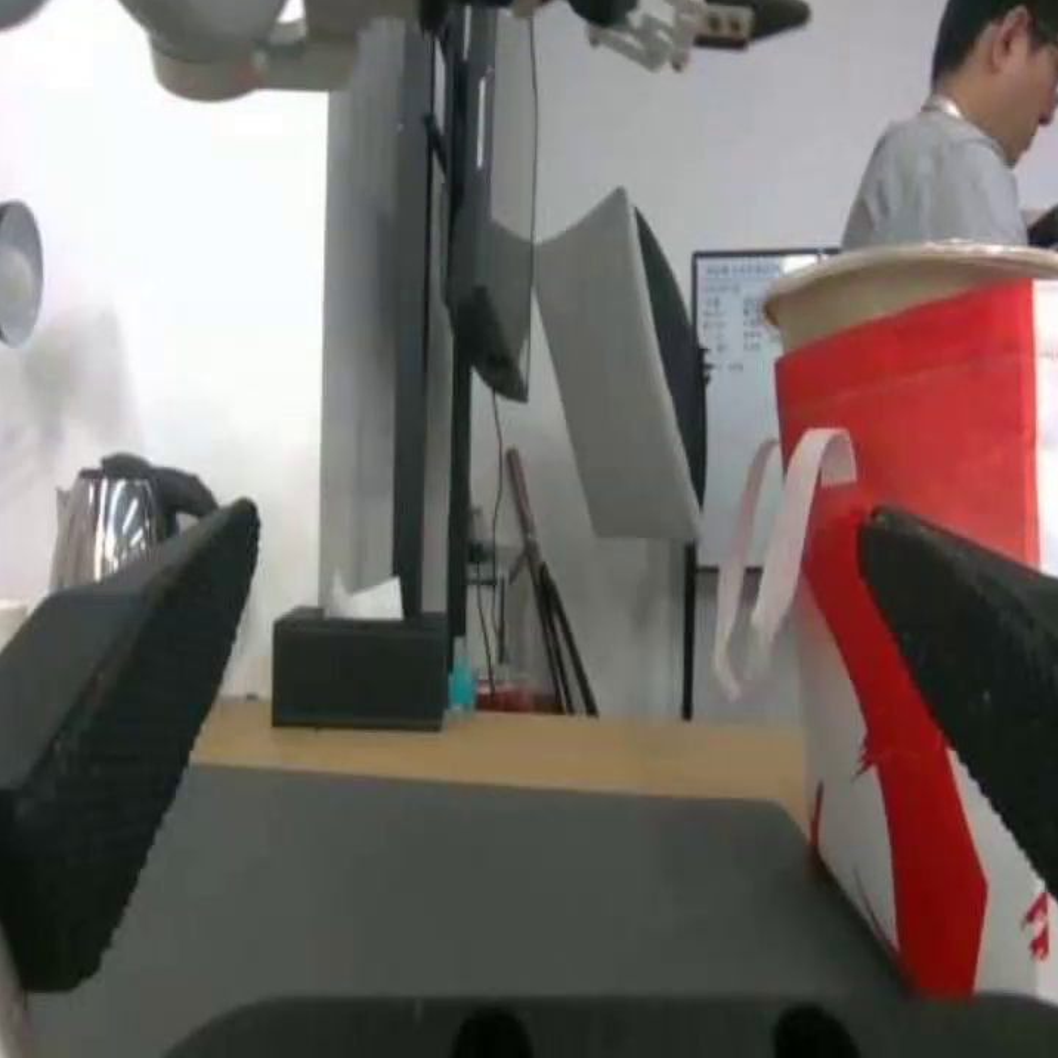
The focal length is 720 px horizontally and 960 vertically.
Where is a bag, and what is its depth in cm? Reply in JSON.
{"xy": [1020, 413], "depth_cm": 31.8}
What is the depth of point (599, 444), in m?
2.099
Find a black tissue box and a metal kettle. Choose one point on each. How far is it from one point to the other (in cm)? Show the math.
Black tissue box: pixel (345, 671), depth ≈ 84.8 cm
Metal kettle: pixel (123, 509), depth ≈ 85.6 cm
Difference across the image ≈ 30.2 cm
Depth difference = 85.6 − 84.8 = 0.8 cm
Straight-line distance = √(difference across the image² + depth difference²) = √(30.2² + 0.8²) = 30.2 cm
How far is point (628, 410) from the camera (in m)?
1.936
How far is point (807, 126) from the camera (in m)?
3.097
